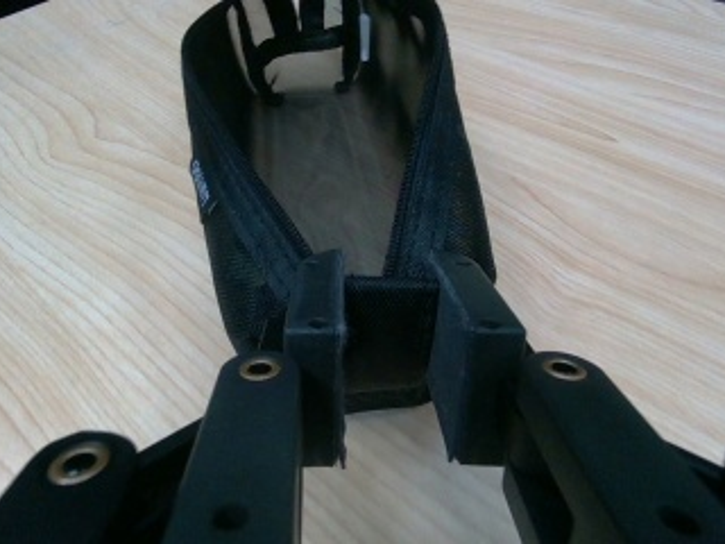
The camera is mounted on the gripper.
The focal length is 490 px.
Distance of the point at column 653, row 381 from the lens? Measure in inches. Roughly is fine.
Approx. 7 inches.
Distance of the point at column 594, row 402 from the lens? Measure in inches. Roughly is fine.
Approx. 3 inches.
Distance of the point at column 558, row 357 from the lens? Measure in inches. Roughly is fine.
Approx. 3 inches.
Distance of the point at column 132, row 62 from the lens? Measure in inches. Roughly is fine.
Approx. 12 inches.
